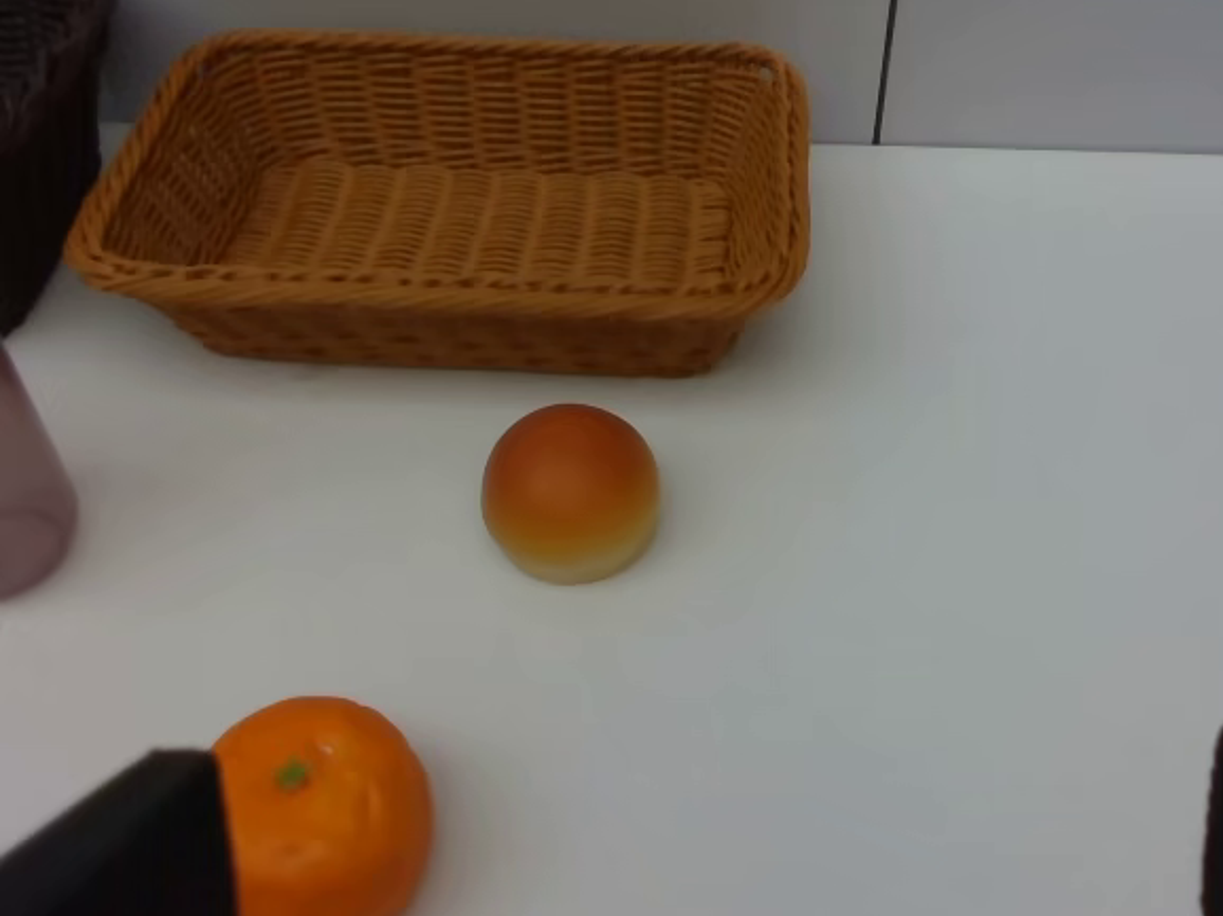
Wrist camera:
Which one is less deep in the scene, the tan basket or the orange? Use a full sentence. In the depth comparison of the tan basket and the orange, the closer one is the orange.
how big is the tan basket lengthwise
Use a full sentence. The overall length of the tan basket works out to 27.8 cm.
